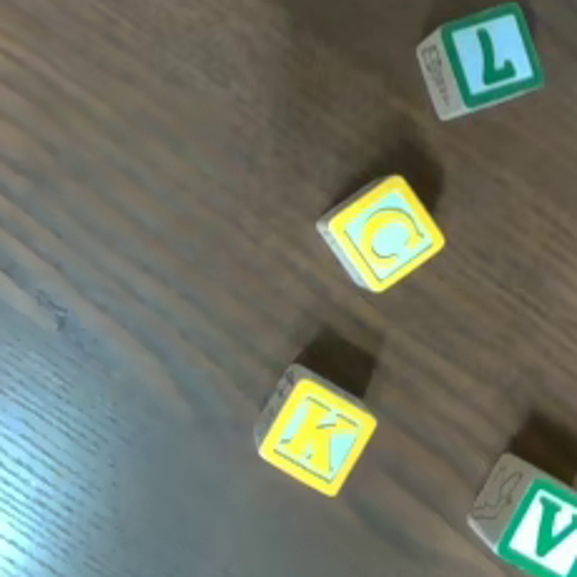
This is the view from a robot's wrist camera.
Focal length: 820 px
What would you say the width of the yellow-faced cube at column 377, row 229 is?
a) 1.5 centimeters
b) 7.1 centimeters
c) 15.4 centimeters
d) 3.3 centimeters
d
